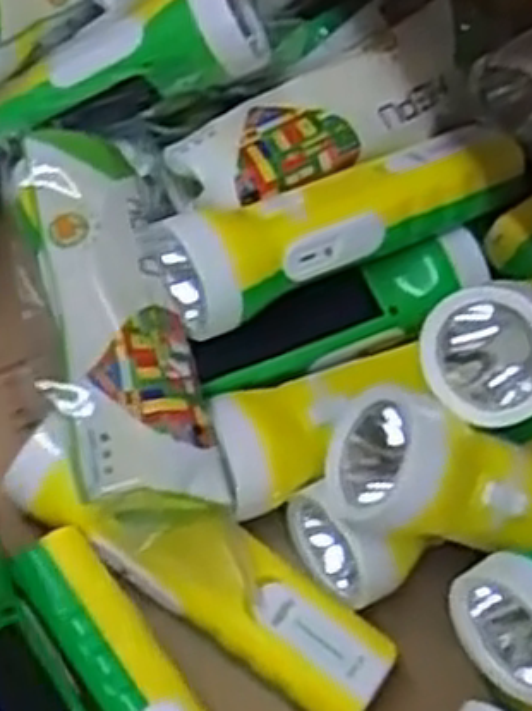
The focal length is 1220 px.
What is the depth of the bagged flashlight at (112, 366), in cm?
49.3
